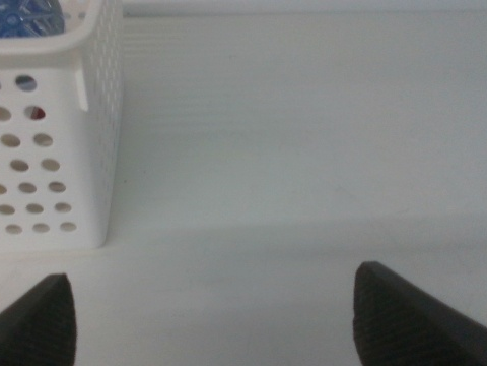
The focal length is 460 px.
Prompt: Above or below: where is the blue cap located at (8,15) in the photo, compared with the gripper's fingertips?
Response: Above.

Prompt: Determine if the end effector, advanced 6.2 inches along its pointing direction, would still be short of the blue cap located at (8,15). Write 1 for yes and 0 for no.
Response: 1

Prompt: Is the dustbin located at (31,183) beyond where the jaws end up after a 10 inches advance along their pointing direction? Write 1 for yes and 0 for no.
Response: 0

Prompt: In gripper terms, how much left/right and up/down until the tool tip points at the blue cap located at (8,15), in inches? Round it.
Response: Left: 5 inches; up: 3 inches.

